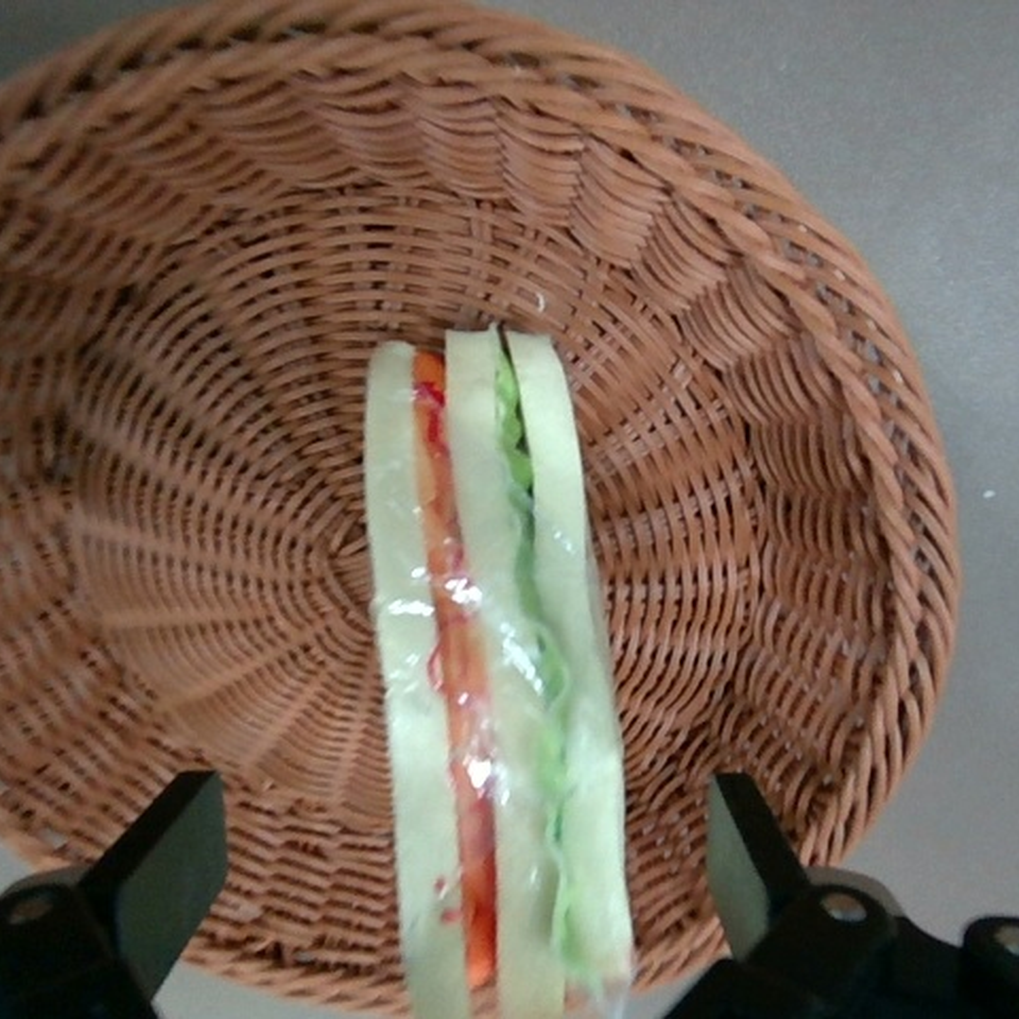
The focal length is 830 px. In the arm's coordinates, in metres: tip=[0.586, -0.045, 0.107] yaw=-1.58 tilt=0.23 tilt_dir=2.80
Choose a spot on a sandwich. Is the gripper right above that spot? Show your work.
Sandwich: pixel (489, 616)
Where the gripper would land: (473, 784)
Gap right in the image ≈ 0.001 m
Gap up in the image ≈ 0.025 m
Image right, in the arm's axes = (cos(yaw), sin(yaw)) = (cos(-1.58), sin(-1.58)) = (-0.009, -1.000)
Image up, in the arm's axes = (-sin(yaw), cos(yaw)) = (1.000, -0.009)
Move = gap right × image right + gap up × image up = 0.001 × (-0.009, -1.000) + 0.025 × (1.000, -0.009) = (0.025, -0.001) m
Target = tip + move = (0.586, -0.045) + (0.025, -0.001) = (0.611, -0.046) m
Length of the move = √(0.025² + (-0.001)²) = 0.025 m
Lined up (within 0.02 m)? 0.025 ≥ 0.02, so no
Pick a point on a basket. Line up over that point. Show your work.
Basket: pixel (126, 296)
Where the gripper would land: (473, 784)
Gap right in the image ≈ -0.108 m
Gap up in the image ≈ 0.083 m
Image right, in the arm's axes = (cos(yaw), sin(yaw)) = (cos(-1.58), sin(-1.58)) = (-0.009, -1.000)
Image up, in the arm's axes = (-sin(yaw), cos(yaw)) = (1.000, -0.009)
Move = gap right × image right + gap up × image up = -0.108 × (-0.009, -1.000) + 0.083 × (1.000, -0.009) = (0.084, 0.107) m
Target = tip + move = (0.586, -0.045) + (0.084, 0.107) = (0.670, 0.062) m
Length of the move = √(0.084² + 0.107²) = 0.136 m
Lined up already (within 0.02 m)? 0.136 ≥ 0.02, so no
